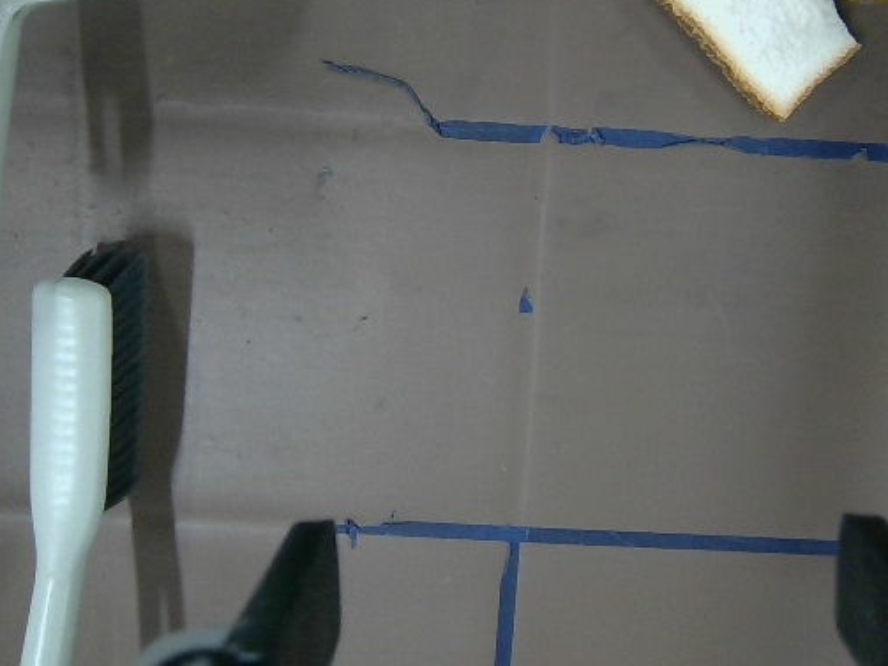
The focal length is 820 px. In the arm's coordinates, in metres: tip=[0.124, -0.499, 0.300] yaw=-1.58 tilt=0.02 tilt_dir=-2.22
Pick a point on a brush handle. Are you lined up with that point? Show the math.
Brush handle: at (71, 322)
Where the gripper would land: (538, 277)
Gap right in the picture ≈ -0.233 m
Gap up in the picture ≈ -0.007 m
Picture right, in the arm's axes = (cos(yaw), sin(yaw)) = (cos(-1.58), sin(-1.58)) = (-0.009, -1.000)
Picture up, in the arm's axes = (-sin(yaw), cos(yaw)) = (1.000, -0.009)
Move = gap right × picture right + gap up × picture up = -0.233 × (-0.009, -1.000) + (-0.007) × (1.000, -0.009) = (-0.005, 0.233) m
New position = tip + move = (0.124, -0.499) + (-0.005, 0.233) = (0.119, -0.266) m
Distance to move = √((-0.005)² + 0.233²) = 0.233 m
Lined up (within 0.02 m)? 0.233 ≥ 0.02, so no
